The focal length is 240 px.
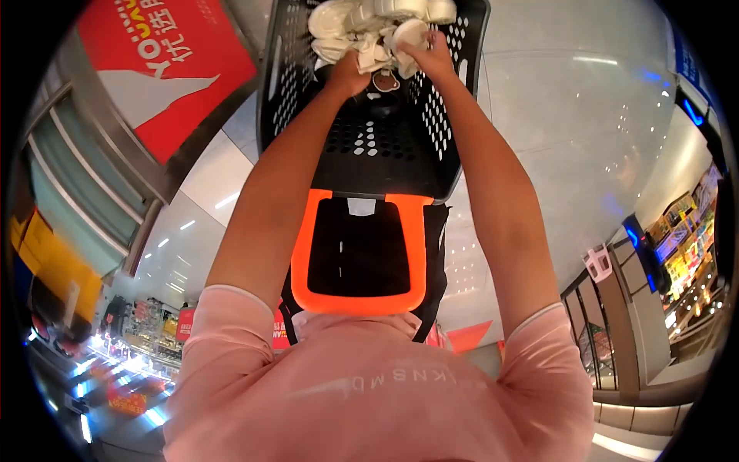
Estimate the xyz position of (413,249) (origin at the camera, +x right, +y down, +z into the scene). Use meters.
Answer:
(0.078, 0.033, 0.432)

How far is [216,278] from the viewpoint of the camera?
0.17m

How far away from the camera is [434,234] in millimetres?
557

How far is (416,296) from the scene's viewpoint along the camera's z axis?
390mm

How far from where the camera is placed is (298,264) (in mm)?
373

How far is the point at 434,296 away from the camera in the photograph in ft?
1.66

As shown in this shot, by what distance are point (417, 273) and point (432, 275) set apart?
0.13 m

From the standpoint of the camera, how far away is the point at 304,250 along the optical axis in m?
0.38

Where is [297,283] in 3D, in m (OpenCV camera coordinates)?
(-0.119, 0.083, 0.364)

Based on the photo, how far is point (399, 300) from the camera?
38.2cm

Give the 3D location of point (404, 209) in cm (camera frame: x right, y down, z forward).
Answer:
(6.7, -4.6, 47.3)

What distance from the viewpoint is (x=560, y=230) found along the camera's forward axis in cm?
203.5

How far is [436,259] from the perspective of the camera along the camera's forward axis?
0.54m
